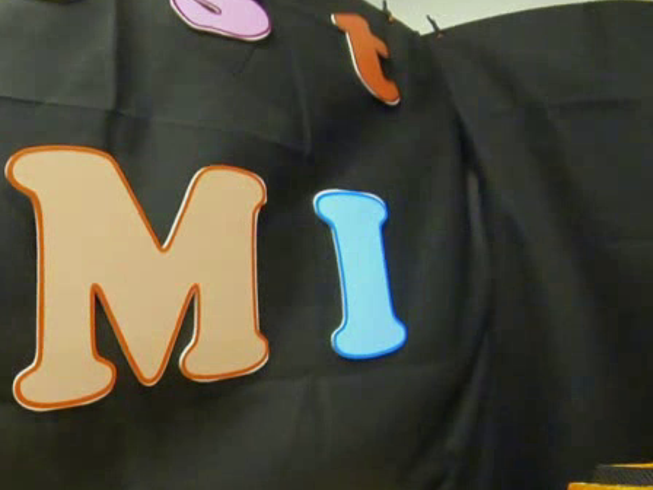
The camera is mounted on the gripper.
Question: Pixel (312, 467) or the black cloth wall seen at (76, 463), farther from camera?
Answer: Pixel (312, 467)

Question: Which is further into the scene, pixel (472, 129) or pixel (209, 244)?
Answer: Pixel (472, 129)

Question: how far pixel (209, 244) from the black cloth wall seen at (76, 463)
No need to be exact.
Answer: 12in

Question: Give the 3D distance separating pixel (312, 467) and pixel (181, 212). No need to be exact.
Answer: 17in

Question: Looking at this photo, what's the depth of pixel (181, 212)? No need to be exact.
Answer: 20in

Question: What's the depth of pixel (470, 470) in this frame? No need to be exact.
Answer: 34in

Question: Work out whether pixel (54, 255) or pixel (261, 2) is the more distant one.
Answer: Pixel (261, 2)

